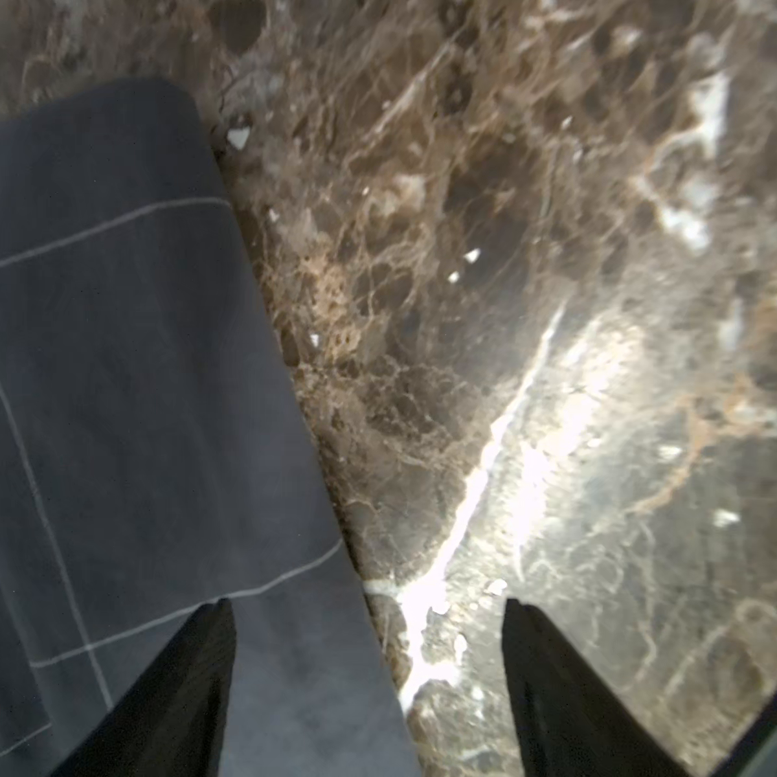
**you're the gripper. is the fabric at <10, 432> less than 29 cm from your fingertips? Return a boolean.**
True

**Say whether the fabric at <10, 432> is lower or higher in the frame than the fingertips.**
Higher

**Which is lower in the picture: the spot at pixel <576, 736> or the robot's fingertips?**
The spot at pixel <576, 736>

